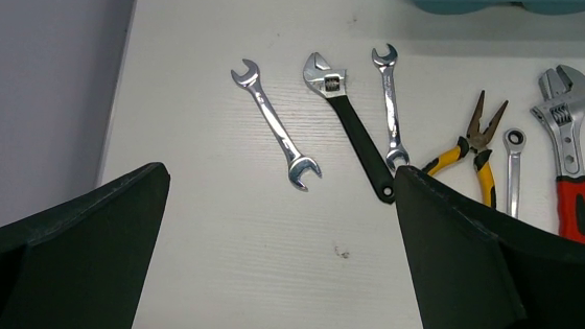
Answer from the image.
Q1. If the gripper swept sideways toward the small spanner seen at (385, 63), which of its sides, left or right, would the gripper reach first, as seen from the camera?
A1. left

Q2. If you cut the photo vertically between the open-ended spanner seen at (566, 89) and the small spanner seen at (385, 63), would the small spanner seen at (385, 63) be on the right-hand piece?
A2. no

